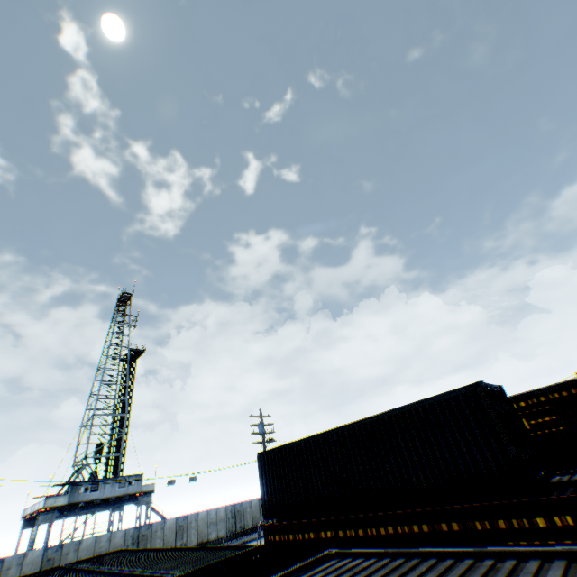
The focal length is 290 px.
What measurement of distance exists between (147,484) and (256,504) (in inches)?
538

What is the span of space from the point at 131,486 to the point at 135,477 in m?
0.90

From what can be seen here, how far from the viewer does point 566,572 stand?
3518 millimetres

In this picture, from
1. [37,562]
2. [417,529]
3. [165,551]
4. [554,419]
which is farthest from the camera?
[37,562]

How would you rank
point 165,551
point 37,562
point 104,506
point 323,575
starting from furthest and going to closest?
point 104,506, point 37,562, point 165,551, point 323,575

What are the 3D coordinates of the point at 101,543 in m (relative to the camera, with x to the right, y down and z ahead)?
(-16.85, 22.94, 25.98)

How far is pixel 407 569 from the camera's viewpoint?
4621 mm

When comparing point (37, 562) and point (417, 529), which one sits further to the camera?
point (37, 562)

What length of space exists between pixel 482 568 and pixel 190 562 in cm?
843

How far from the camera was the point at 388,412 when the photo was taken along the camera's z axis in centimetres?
1147

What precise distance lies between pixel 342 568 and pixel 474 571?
2.36 metres

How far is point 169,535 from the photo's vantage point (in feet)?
96.6

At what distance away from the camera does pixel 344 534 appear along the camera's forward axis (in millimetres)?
10242

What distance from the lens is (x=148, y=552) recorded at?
1259cm

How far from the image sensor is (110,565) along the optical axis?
1104cm

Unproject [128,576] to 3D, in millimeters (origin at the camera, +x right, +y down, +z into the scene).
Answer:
(-4663, 8393, 8406)

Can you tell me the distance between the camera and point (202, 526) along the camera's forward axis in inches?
1251

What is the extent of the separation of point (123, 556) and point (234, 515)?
87.1 feet

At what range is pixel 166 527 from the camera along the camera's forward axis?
97.2ft

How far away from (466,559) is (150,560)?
11.4 meters

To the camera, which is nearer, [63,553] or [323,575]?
[323,575]

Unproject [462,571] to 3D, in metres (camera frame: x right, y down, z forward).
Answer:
(2.49, 4.04, 4.12)

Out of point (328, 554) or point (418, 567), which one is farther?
point (328, 554)
